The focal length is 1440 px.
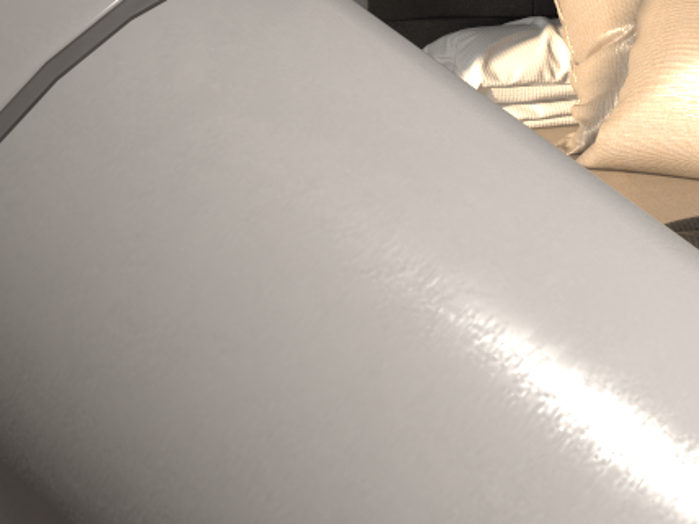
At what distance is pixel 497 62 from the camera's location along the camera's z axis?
2969 millimetres

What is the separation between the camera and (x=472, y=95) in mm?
203

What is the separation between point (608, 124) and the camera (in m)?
2.54

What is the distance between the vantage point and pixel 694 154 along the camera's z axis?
244 cm

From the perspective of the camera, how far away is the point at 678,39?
2.49 meters

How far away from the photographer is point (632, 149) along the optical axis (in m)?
2.51
